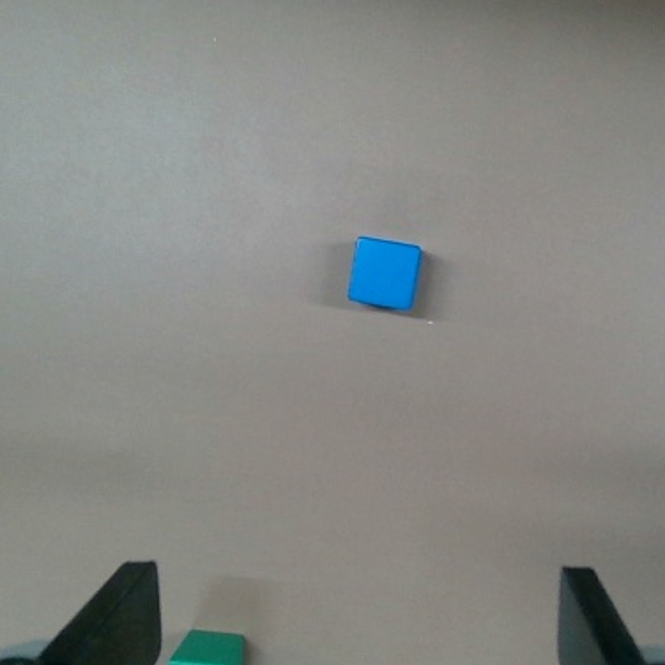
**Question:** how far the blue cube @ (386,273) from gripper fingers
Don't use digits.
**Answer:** Thirty-nine centimetres

